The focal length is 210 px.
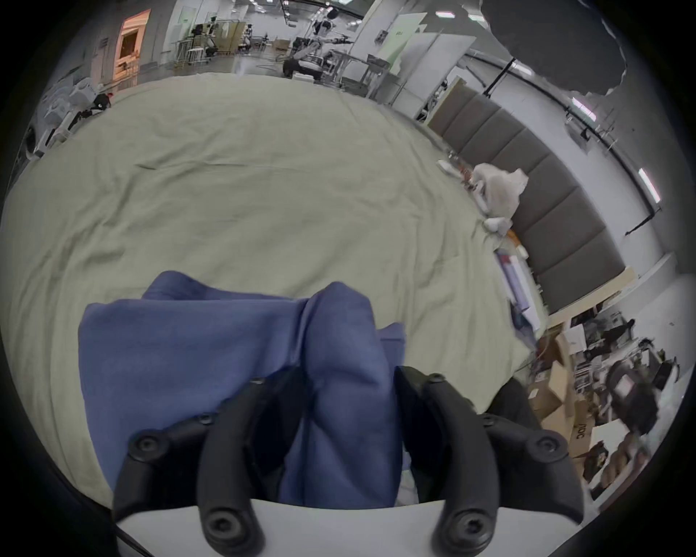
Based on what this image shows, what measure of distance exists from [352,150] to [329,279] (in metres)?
0.287

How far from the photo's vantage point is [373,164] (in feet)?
1.123

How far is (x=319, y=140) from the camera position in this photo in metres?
0.315

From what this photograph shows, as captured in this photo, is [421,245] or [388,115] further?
[388,115]

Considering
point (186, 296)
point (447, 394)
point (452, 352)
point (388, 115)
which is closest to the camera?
point (447, 394)

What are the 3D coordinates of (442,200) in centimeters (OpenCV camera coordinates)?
(20.6, -17.1, 39.8)

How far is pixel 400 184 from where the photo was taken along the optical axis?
0.345 meters

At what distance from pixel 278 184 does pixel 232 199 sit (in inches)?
2.39

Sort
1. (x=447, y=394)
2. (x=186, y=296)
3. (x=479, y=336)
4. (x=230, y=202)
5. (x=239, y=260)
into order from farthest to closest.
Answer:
(x=479, y=336) > (x=230, y=202) > (x=239, y=260) > (x=186, y=296) > (x=447, y=394)

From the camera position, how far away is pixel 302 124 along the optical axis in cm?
33.0

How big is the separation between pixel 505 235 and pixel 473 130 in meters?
0.537

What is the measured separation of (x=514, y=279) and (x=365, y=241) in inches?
16.94

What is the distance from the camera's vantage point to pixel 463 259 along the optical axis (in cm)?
31.8

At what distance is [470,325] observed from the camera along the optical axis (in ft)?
0.813

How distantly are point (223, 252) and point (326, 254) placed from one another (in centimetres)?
9.7

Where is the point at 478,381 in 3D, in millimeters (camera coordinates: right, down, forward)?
(168, 133, 211)

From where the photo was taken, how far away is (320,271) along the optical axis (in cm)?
18.9

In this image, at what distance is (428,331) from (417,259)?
0.095m

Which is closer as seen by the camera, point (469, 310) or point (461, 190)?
point (469, 310)

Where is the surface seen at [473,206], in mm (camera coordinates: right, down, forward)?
(360, -207, 496)

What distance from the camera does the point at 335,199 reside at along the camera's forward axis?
0.812 ft

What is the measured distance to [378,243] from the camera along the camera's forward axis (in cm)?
24.0

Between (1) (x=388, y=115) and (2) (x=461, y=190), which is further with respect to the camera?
(1) (x=388, y=115)
